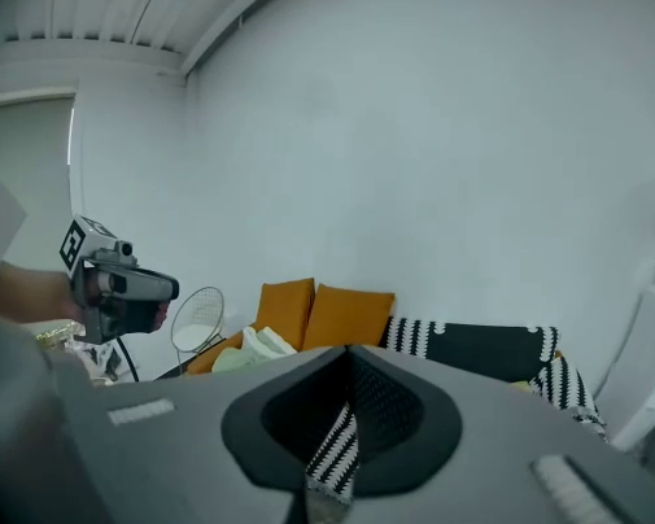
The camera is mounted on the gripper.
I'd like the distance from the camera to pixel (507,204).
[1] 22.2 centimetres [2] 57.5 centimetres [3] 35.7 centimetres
[2] 57.5 centimetres
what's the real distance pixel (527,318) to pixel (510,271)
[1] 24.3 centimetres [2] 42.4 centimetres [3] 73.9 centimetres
[1] 24.3 centimetres
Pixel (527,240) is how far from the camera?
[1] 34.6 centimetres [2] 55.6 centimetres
[2] 55.6 centimetres
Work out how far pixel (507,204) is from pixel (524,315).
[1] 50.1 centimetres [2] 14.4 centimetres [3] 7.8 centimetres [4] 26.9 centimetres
[1] 50.1 centimetres
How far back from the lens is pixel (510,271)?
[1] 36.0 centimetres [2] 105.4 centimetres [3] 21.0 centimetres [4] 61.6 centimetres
[4] 61.6 centimetres
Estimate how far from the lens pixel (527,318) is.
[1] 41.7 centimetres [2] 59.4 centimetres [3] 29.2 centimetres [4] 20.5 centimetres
[2] 59.4 centimetres
